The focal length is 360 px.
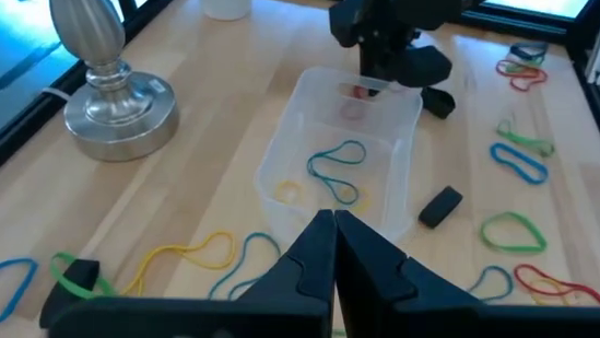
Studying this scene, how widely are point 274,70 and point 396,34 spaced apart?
0.191 metres

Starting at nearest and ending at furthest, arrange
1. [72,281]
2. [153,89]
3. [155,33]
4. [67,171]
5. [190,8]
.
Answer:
[72,281] → [67,171] → [153,89] → [155,33] → [190,8]

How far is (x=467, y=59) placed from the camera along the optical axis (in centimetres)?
59.7

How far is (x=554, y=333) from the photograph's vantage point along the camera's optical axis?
0.035m

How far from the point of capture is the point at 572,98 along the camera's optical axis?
1.813 ft

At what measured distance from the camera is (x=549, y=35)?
0.648m

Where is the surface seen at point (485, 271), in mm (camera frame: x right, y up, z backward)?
(186, -103, -359)

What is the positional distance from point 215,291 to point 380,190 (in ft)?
0.685

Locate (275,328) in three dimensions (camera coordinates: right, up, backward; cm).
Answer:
(-0.2, -1.6, -3.5)

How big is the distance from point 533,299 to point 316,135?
28.7 cm

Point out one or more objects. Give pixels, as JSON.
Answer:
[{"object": "blue rubber band", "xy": [315, 174]}, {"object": "clear bin", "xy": [400, 172]}]

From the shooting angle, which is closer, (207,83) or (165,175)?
(165,175)

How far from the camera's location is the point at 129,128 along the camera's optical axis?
391 millimetres

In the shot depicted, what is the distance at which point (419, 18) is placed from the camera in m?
0.339

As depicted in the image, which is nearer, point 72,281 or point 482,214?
point 72,281

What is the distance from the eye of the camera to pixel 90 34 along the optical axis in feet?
1.058

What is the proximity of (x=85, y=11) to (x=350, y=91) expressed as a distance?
28.8 cm

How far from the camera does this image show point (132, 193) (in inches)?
14.95
